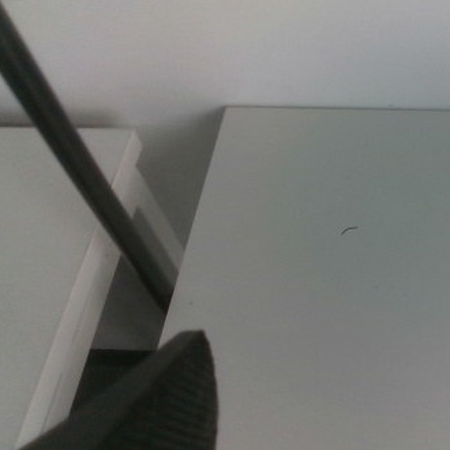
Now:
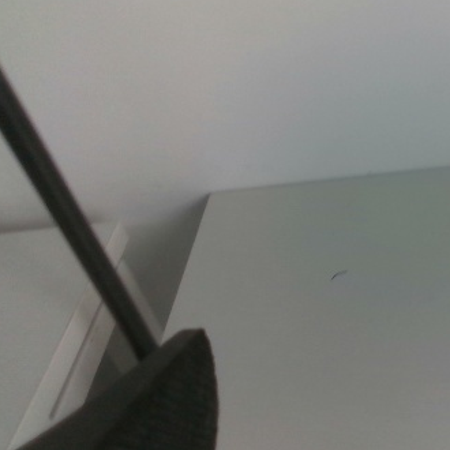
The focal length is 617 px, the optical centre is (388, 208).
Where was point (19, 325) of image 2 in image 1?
[41, 240]
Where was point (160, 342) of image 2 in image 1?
[178, 274]
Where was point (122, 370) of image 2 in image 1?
[138, 277]
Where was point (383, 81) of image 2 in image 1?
[420, 21]
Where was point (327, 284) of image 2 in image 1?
[342, 235]
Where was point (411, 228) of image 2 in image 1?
[428, 181]
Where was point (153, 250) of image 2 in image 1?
[166, 149]
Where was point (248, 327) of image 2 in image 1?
[263, 274]
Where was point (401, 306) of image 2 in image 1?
[411, 271]
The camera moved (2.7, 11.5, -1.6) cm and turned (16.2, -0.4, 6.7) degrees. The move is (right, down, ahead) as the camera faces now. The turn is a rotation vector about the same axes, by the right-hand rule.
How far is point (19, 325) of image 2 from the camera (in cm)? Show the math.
Same point in image 1: (41, 240)
Lens distortion: small
Without the rotation = (41, 240) rotated by (-16.2, 0.4, -6.7) degrees = (41, 466)
Disparity in y = 466 − 325 = 141 px
Pixels from centre = 466 − 208 = 258 px
Depth = (focal length × move down − pixels from centre × move ahead) ÷ disparity = (617 × 11.5 − 258 × (-1.6)) ÷ 141 = (7095.5 − (-412.8)) ÷ 141 = 7508.3 ÷ 141 = 53.3 cm
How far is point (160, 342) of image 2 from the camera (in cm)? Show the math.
Same point in image 1: (178, 274)
Lens distortion: small
Without the rotation = (178, 274) rotated by (-16.2, 0.4, -6.7) degrees = (187, 487)
Disparity in y = 487 − 342 = 145 px
Pixels from centre = 487 − 208 = 279 px
Depth = (focal length × move down − pixels from centre × move ahead) ÷ disparity = (617 × 11.5 − 279 × (-1.6)) ÷ 145 = (7095.5 − (-446.4)) ÷ 145 = 7541.9 ÷ 145 = 52.0 cm
